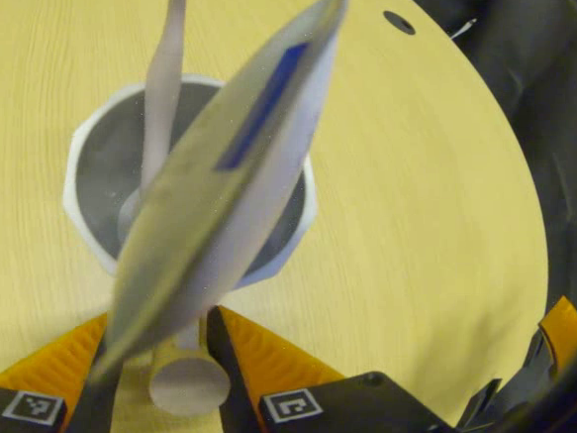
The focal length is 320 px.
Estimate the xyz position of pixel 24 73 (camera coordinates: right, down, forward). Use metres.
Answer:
(-0.211, -0.139, 0.170)

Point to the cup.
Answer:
[86, 201]

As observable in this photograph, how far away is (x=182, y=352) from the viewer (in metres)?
0.103

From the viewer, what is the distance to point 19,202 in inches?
6.07

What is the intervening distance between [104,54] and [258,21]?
0.547 ft

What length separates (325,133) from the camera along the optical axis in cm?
26.2

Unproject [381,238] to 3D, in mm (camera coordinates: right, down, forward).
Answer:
(79, 21, 257)

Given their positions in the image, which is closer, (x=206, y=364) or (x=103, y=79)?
(x=206, y=364)

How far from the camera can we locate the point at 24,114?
6.54 inches

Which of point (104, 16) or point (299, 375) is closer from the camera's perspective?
point (299, 375)

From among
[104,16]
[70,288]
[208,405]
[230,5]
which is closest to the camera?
[208,405]

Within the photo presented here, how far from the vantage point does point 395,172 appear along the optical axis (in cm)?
28.4

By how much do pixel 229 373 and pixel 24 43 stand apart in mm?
336

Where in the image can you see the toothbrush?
[169,33]

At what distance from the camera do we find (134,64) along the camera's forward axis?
209 millimetres

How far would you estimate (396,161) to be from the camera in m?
0.289

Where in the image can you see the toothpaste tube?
(230, 165)

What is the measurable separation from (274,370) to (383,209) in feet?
0.635

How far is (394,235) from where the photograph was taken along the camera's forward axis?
26.4 centimetres

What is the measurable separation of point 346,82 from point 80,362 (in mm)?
325
